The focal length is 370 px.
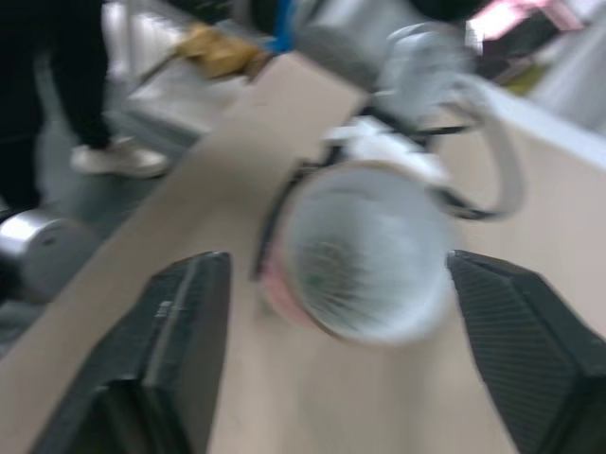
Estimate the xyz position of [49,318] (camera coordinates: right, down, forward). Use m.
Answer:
(-0.141, 0.050, 0.202)

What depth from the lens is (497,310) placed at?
78mm

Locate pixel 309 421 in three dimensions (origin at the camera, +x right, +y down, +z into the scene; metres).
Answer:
(0.002, 0.112, 0.213)

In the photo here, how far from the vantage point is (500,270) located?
0.259 ft

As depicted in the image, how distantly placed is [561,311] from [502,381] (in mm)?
21

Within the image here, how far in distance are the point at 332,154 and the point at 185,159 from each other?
0.14 m

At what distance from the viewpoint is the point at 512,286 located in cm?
7.3

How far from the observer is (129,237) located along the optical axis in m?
0.25

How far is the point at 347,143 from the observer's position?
0.684 ft

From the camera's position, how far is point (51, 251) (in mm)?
325

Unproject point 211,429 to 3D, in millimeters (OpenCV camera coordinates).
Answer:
(-18, 39, 72)

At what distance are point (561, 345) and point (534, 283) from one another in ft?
0.05

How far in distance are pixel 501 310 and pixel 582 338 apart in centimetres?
1.6

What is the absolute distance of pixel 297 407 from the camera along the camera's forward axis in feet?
0.71

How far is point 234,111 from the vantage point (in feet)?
1.15

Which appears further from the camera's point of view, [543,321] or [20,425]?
[20,425]

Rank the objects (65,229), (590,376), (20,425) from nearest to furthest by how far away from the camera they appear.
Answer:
(590,376) → (20,425) → (65,229)

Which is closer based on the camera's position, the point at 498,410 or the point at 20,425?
the point at 498,410

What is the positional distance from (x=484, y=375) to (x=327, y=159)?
0.15 meters

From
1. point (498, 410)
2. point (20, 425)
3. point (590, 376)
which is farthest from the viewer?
point (20, 425)

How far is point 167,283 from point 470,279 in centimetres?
7.1

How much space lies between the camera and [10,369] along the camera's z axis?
0.18m
